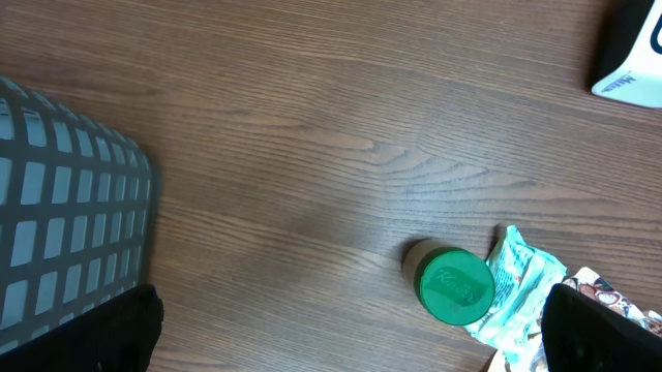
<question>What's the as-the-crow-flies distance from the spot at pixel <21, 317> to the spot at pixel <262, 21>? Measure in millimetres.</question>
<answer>Around 351 millimetres.</answer>
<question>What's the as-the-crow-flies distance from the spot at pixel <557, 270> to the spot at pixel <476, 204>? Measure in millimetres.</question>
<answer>Around 100 millimetres.</answer>
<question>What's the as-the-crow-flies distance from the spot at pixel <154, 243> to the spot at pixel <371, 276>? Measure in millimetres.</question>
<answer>Around 252 millimetres.</answer>
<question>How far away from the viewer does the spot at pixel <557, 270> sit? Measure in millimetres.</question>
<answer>Roughly 331 millimetres from the viewpoint.</answer>
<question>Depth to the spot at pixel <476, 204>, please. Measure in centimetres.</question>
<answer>Around 37.6 centimetres.</answer>
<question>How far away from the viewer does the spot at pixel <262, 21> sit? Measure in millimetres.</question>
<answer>Around 394 millimetres.</answer>
